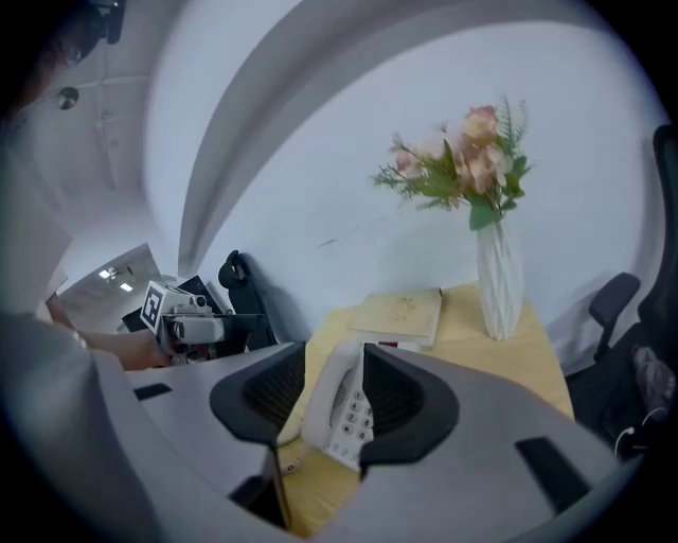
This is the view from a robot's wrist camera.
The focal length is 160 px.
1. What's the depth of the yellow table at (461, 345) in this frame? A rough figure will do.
Approximately 247 millimetres
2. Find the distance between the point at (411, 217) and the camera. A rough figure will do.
Approximately 367 millimetres
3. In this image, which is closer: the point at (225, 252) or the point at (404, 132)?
The point at (404, 132)
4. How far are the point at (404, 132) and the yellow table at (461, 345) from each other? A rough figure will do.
Approximately 463 millimetres
